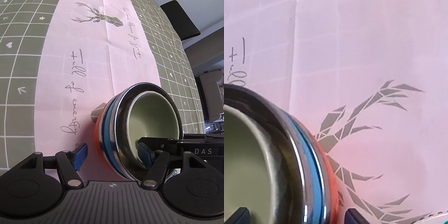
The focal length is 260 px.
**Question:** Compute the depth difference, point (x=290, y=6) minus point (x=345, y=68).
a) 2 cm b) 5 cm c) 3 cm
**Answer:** b

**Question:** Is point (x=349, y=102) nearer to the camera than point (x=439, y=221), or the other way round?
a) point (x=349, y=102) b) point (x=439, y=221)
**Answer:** b

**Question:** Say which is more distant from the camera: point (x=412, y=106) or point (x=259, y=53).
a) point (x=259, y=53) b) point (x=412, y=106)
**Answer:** a

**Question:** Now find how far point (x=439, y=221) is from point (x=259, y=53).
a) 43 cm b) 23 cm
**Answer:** b

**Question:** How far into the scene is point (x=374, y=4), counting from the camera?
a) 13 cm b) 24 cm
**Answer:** b

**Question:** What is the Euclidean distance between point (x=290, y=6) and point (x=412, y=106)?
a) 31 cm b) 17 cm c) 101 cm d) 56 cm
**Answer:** b

